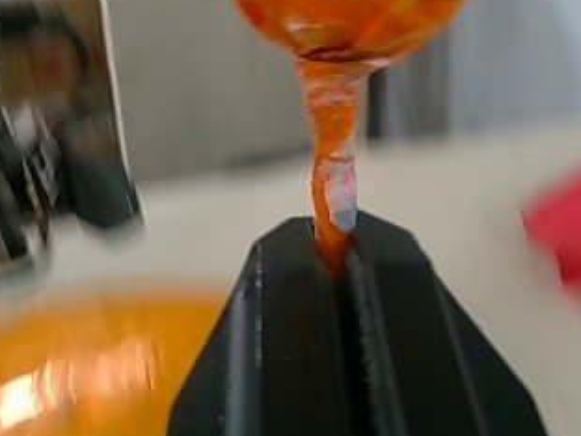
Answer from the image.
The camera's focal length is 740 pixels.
camera range gap the spot at (319, 69) over the spot at (529, 435): 2cm
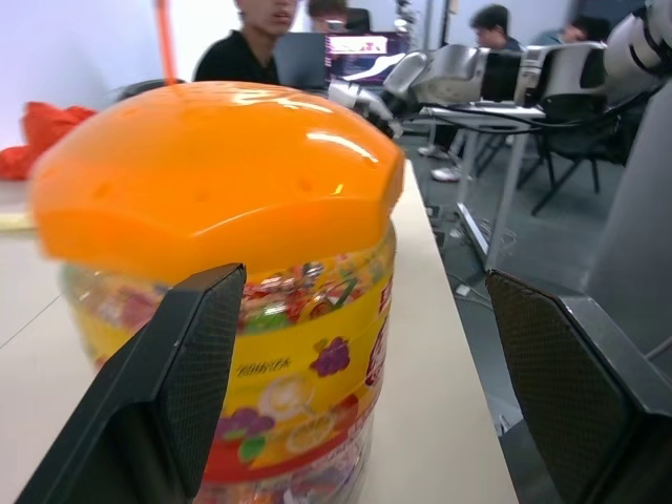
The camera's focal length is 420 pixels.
camera range gap the spot at (373, 214) over the spot at (181, 259): 2cm
